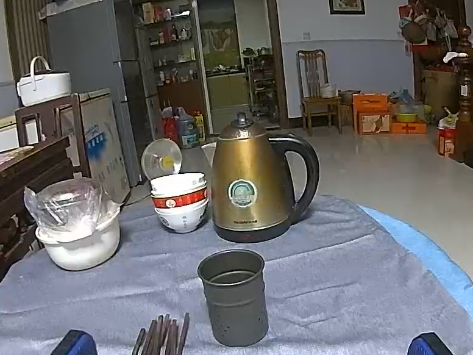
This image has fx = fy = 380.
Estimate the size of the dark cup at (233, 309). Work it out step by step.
Physical size ~ 12.3 cm
Endpoints: (230, 250), (236, 346)
Size in the image = sqrt((236 - 230)**2 + (346 - 250)**2) = 96 px
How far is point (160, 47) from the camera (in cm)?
441.0
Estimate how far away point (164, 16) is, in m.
4.22
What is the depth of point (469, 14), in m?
4.11
